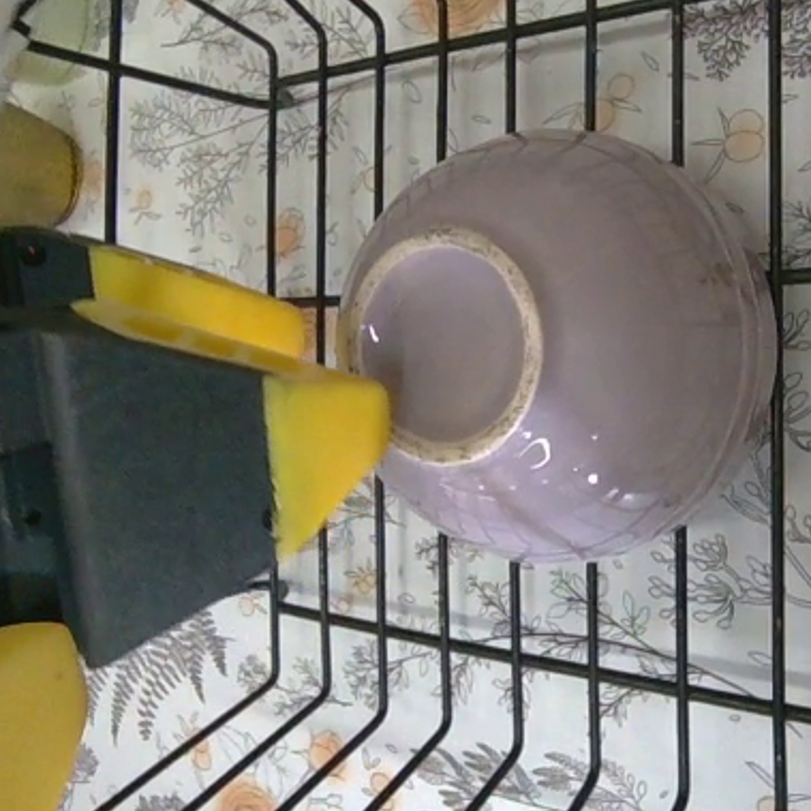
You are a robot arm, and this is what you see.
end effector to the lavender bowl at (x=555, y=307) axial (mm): 85
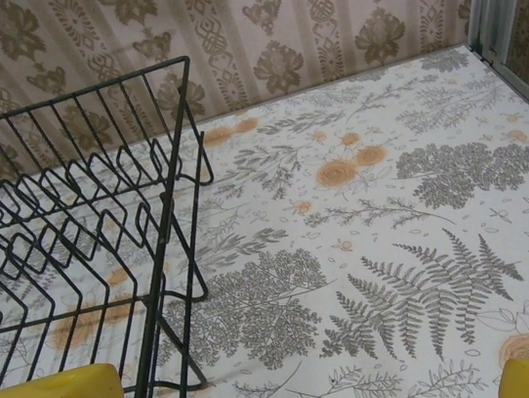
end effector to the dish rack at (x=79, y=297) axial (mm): 231
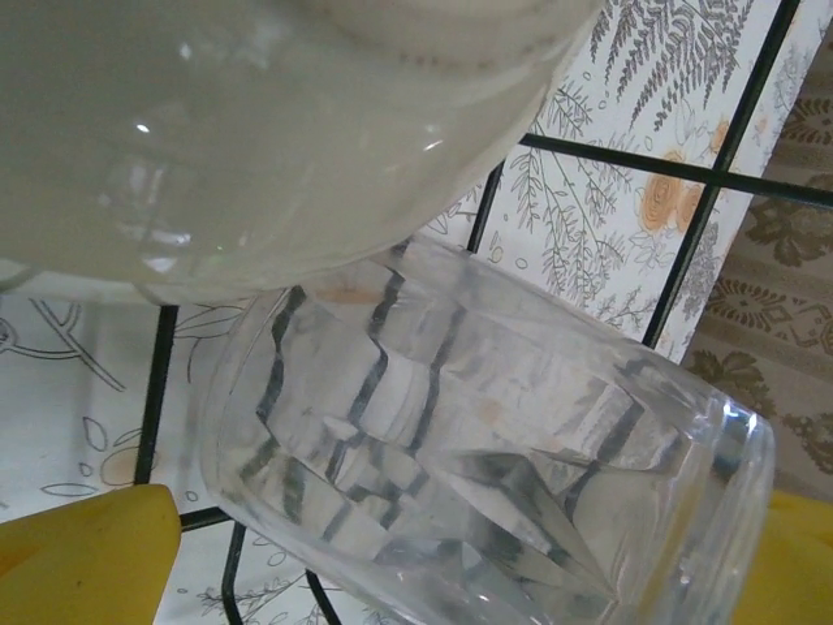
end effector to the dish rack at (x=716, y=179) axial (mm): 60
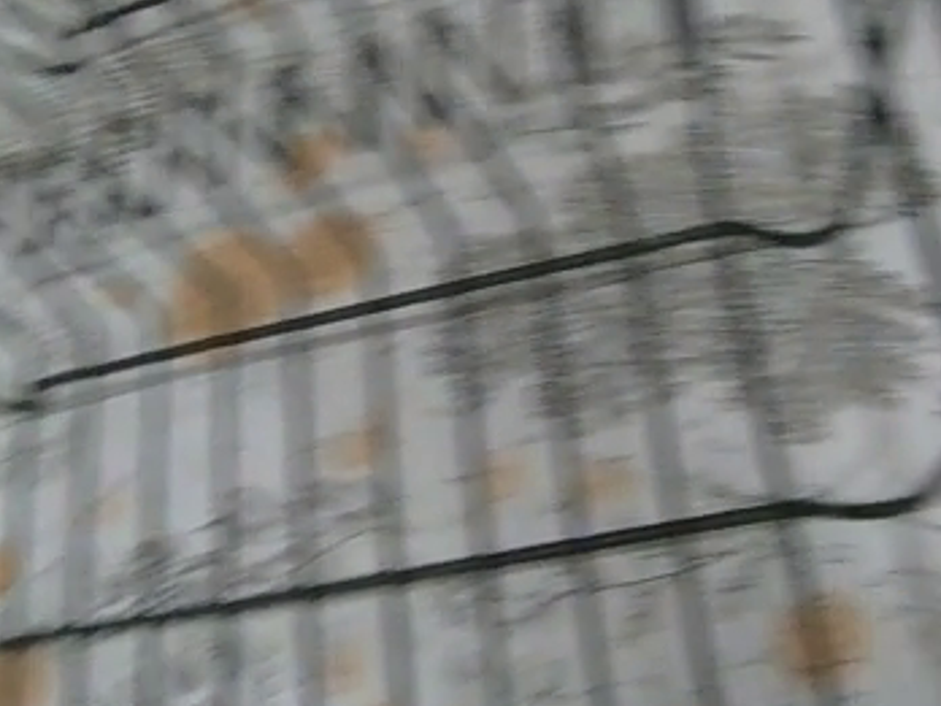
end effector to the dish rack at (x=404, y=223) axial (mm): 249
